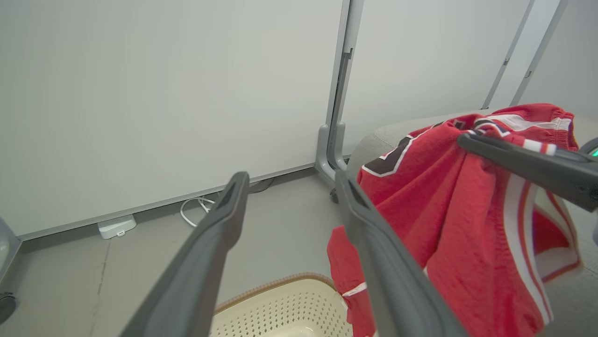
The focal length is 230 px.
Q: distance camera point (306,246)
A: approx. 27 in
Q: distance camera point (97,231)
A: approx. 26 in
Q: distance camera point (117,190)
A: approx. 24 in
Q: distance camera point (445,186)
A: approx. 6 in
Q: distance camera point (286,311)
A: approx. 18 in
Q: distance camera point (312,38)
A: approx. 26 in
